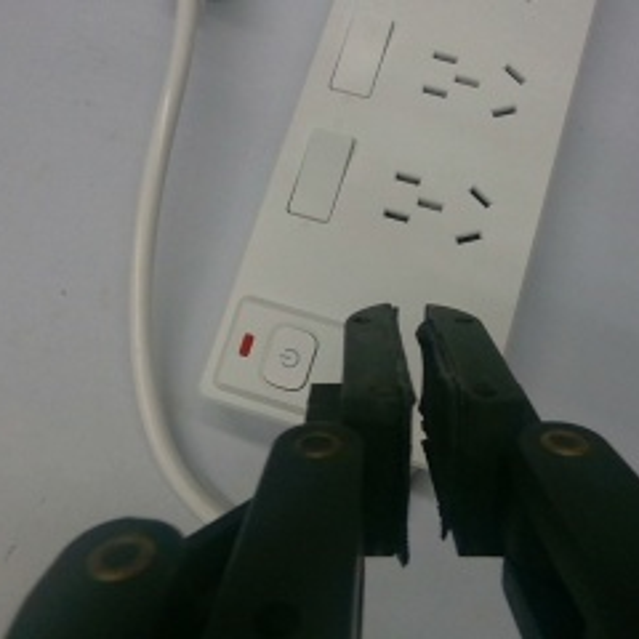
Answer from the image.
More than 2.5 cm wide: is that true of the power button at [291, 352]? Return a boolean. False
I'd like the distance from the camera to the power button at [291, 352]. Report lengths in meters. Approx. 0.170 m
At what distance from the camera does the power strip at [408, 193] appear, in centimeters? Approx. 17.8 cm
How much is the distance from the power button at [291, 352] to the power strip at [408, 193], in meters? Approx. 0.061 m
